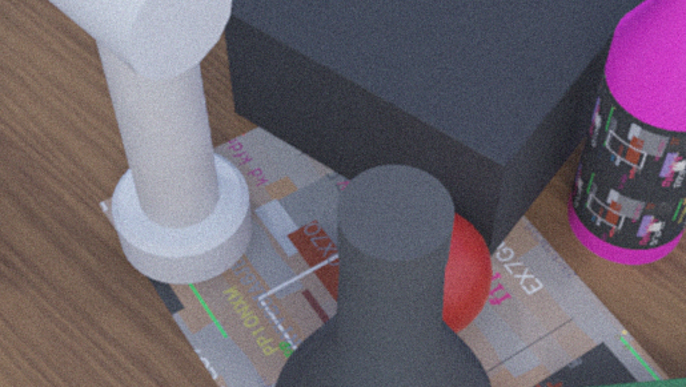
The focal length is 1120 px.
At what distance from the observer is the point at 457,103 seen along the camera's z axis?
1.918 ft

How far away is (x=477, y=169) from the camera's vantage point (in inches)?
22.73

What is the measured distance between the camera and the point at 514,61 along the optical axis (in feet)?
1.974

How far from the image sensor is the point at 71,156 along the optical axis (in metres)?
0.679

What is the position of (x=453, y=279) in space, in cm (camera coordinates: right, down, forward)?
(5.5, 4.3, 55.7)

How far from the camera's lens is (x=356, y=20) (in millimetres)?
620

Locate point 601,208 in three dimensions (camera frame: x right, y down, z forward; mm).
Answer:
(141, 8, 605)

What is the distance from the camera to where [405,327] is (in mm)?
305

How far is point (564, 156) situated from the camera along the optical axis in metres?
0.663

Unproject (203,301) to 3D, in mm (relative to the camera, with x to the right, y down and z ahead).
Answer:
(-76, 59, 619)

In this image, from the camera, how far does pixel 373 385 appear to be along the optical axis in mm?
329

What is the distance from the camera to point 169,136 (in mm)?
544
